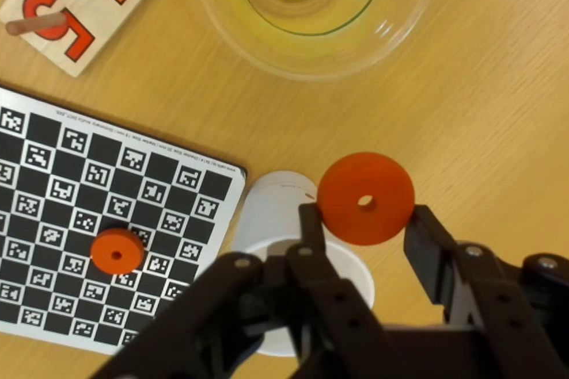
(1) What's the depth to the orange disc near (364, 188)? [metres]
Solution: I'd say 0.159 metres.
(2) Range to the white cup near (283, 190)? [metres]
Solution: 0.282 metres, roughly.
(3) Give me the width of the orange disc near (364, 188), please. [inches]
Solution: 1.4 inches
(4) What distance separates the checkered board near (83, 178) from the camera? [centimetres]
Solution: Roughly 29.6 centimetres from the viewpoint.
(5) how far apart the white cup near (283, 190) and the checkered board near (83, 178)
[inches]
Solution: 5.6 inches or so.
